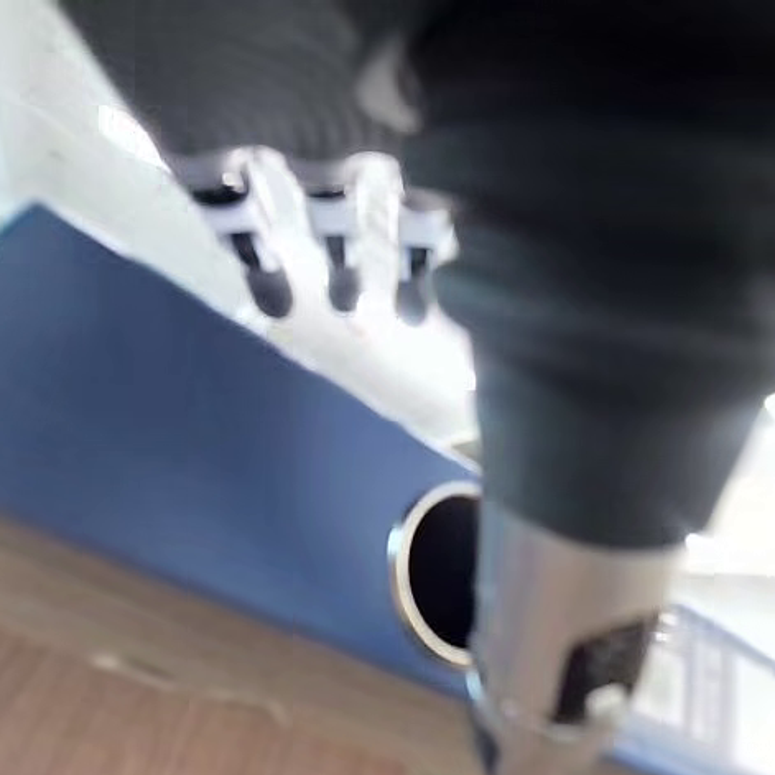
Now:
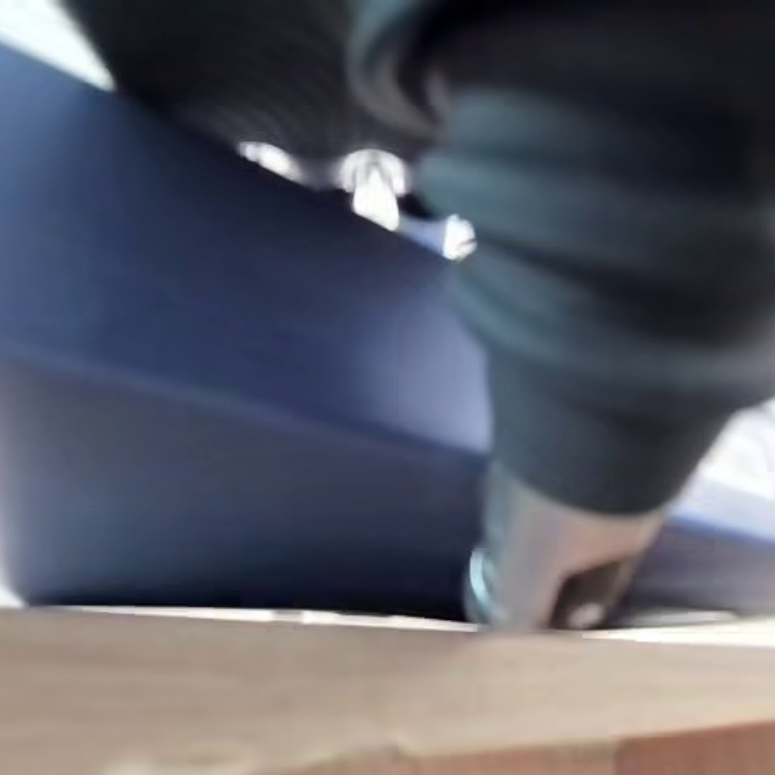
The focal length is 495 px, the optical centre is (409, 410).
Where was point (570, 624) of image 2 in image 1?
on the gripper
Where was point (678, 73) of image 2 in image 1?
on the gripper
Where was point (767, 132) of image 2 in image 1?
on the gripper
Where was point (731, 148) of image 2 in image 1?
on the gripper
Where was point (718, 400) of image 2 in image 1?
on the gripper
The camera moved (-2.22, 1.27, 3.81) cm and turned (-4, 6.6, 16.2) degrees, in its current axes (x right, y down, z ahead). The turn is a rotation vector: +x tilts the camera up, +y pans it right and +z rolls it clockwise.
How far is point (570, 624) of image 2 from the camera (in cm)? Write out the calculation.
Match in image 1: it moves with the camera, so can't triangulate
Depth: about 9.8 cm
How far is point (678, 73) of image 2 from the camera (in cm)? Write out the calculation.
Match in image 1: it moves with the camera, so can't triangulate
Depth: about 4.2 cm
